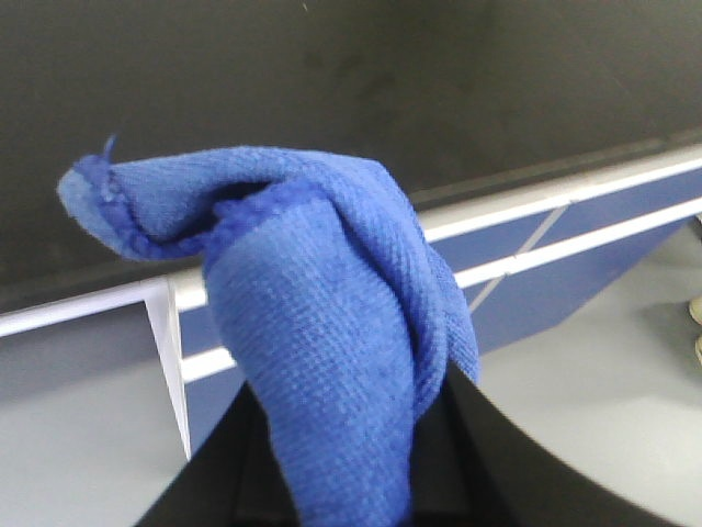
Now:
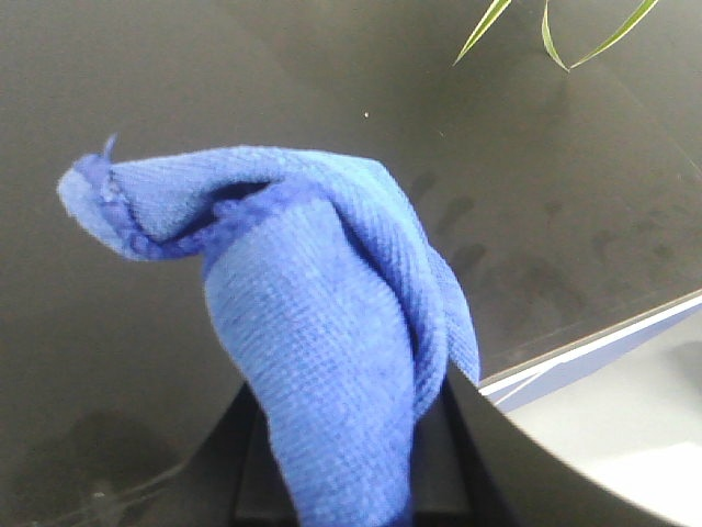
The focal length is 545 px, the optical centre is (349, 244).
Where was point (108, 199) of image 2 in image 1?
moved
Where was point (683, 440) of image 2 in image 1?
[649, 390]
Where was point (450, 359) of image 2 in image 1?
on the gripper
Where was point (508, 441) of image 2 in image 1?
on the gripper
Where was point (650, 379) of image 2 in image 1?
[618, 333]
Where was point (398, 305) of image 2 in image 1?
moved
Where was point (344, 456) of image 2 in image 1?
moved
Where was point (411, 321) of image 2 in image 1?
moved
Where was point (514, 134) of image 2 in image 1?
[437, 36]
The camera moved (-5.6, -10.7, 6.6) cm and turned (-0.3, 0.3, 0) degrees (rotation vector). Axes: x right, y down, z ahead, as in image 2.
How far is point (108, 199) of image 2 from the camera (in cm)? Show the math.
Match in image 1: it moved, so can't triangulate
Estimated depth ≈ 9.4 cm
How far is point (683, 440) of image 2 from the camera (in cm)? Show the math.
Match in image 1: (649, 390)
Lens distortion: small
Without the rotation = (649, 390) rotated by (0.3, -0.3, 0) degrees = (645, 387)
Shift in y = 387 − 440 = -53 px
Pixels from centre = 387 − 244 = 143 px
Depth = (focal length × move down − pixels from centre × move ahead) / shift = (545 × (-10.7) − 143 × 6.6) / (-53) = (-5831.5 − 943.8) / (-53) = -6775.3 / (-53) = 127.8 cm
